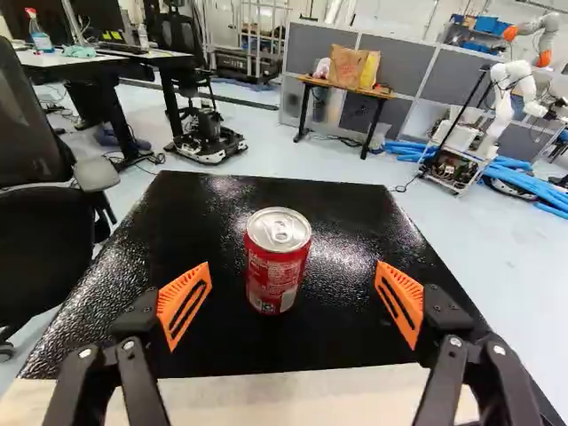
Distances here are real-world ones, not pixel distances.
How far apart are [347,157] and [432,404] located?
9.104 feet

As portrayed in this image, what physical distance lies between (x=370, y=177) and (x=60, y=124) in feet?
11.46

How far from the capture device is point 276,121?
10.957ft

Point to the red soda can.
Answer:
(277, 266)

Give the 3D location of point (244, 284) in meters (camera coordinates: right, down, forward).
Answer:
(-0.054, 0.073, 0.244)

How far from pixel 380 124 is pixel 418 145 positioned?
1.979 feet

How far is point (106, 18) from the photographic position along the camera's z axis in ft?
4.70

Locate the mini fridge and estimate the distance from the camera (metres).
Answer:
[337, 214], 0.370 metres

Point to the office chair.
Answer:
[34, 150]

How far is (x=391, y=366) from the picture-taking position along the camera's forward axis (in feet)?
0.65

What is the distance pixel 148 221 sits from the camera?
0.969ft

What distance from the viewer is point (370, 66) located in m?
2.11

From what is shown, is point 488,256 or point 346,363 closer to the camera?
point 346,363

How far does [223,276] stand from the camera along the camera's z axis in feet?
0.81

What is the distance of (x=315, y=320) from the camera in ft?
0.74

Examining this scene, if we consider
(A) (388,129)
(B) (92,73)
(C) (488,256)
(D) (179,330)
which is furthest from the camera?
(A) (388,129)

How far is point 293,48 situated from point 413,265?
3174 millimetres

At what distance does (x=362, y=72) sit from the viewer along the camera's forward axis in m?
2.09

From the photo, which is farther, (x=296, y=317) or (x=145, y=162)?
(x=145, y=162)

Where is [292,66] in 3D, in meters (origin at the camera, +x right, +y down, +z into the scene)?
(0.014, -2.005, 2.708)
